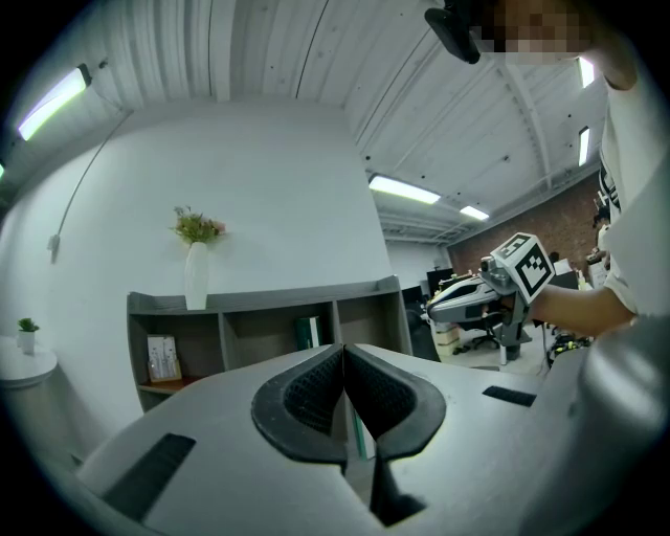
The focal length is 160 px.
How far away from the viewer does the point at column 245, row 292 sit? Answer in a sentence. The estimated depth of the point at column 245, row 292 from the camera is 48.1 centimeters.
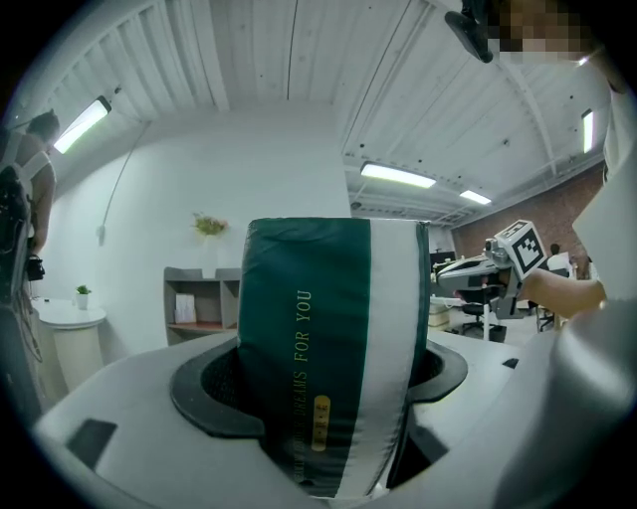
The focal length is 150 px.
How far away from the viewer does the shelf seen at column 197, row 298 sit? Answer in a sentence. The estimated depth of the shelf seen at column 197, row 298 from the camera is 63.0 centimeters.
